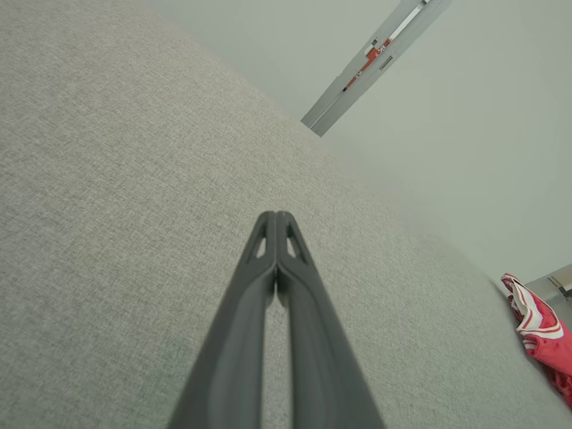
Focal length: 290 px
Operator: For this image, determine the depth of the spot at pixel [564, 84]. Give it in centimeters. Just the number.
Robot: 66.2
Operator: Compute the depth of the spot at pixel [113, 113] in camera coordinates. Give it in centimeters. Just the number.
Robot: 20.2
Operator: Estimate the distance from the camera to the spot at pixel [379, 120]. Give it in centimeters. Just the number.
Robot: 75.2
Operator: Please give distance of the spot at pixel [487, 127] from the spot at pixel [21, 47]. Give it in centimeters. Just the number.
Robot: 89.4
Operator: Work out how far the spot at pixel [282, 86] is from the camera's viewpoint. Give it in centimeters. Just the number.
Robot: 71.7
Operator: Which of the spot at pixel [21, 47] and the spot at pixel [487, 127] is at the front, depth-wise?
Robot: spot at pixel [21, 47]
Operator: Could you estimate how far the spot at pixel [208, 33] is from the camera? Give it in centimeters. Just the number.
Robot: 65.2
